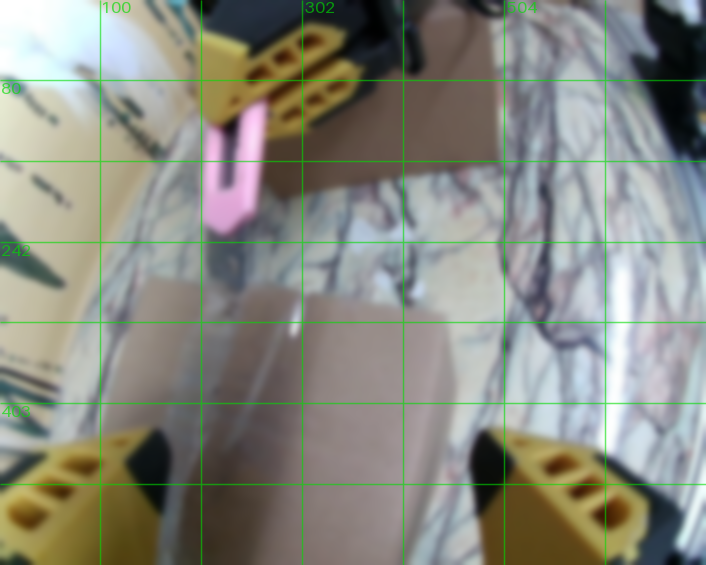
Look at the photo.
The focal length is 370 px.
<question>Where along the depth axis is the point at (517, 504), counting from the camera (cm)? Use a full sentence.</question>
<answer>In camera coordinates, the point at (517, 504) has a depth of 6.1 cm.</answer>
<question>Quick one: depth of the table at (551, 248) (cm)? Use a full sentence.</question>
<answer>The camera's distance to the table at (551, 248) comes out to 25.0 cm.</answer>
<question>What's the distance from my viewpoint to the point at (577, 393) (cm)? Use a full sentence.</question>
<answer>In camera coordinates, the point at (577, 393) has a depth of 19.7 cm.</answer>
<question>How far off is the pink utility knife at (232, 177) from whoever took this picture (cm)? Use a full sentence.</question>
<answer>From where the picture was taken, the pink utility knife at (232, 177) is about 13.8 cm away.</answer>
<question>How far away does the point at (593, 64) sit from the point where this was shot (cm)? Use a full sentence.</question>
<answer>The point at (593, 64) appears at a camera distance of 30.6 cm.</answer>
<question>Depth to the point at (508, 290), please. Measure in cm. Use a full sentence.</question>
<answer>The depth of the point at (508, 290) is 25.2 cm.</answer>
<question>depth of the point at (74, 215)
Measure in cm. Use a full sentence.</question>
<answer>The camera sees the point at (74, 215) at a depth of 43.9 cm.</answer>
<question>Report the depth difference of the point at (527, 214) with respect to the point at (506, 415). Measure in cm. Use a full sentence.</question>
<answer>Seen from the camera, the point at (527, 214) lies further off than the point at (506, 415) by about 5.7 cm.</answer>
